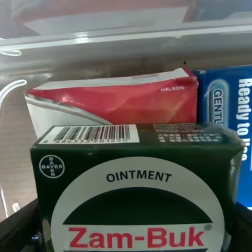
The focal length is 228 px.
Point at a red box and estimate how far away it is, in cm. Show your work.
Location: (113, 101)
Edges: (28, 110), (196, 94)
Size in pixels = sqrt((196 - 28)^2 + (110 - 94)^2) = 169 px
True size ≈ 6.7 cm
Distance from the camera = focal length * true size / size in pixels = 228 * 6.7 / 169 = 9.0 cm
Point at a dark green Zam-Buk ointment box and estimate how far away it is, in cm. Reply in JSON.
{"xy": [136, 189], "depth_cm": 6.7}
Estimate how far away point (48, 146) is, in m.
0.065
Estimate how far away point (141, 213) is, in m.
0.069
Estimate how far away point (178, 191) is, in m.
0.067
